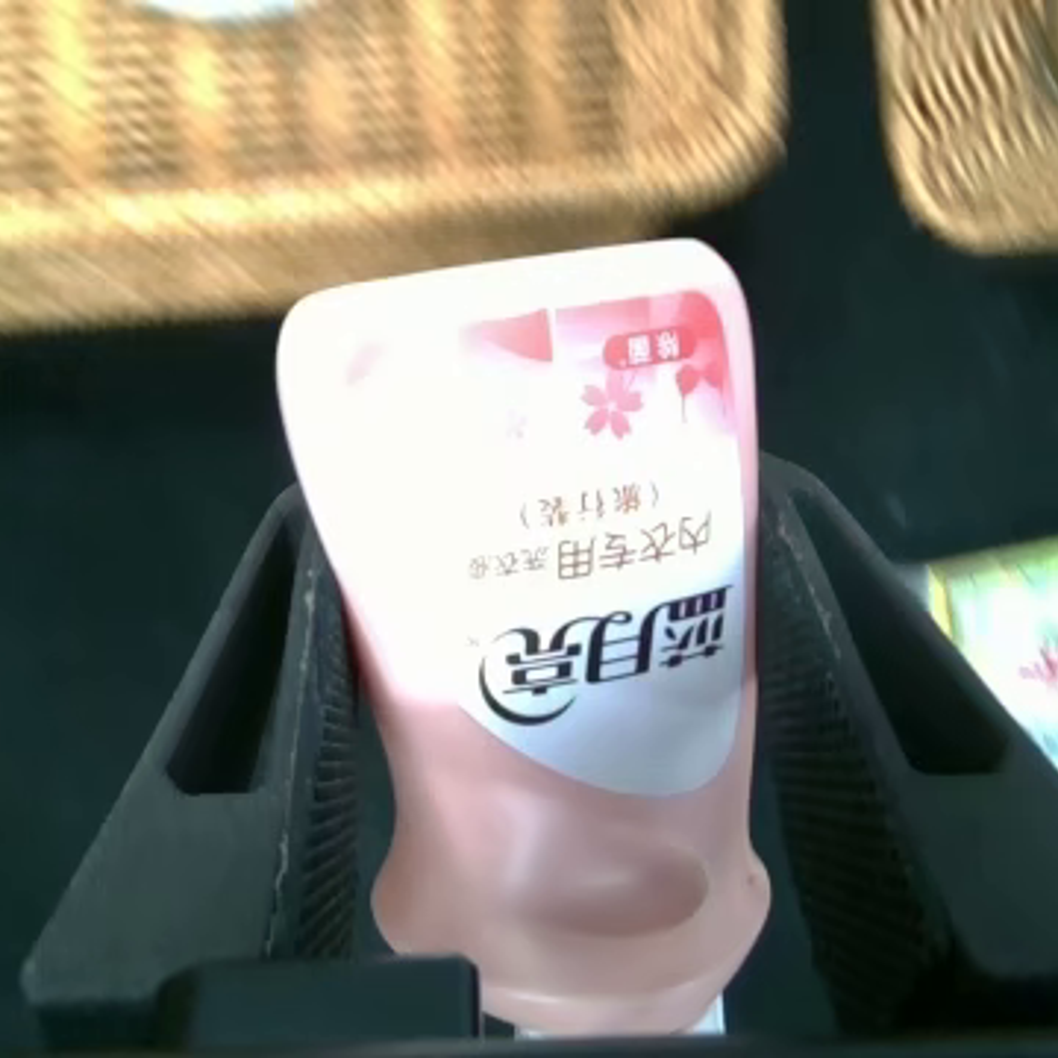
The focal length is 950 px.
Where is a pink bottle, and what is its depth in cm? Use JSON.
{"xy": [518, 395], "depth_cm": 9.4}
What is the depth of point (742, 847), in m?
0.117
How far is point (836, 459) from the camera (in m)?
0.263
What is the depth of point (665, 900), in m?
0.112
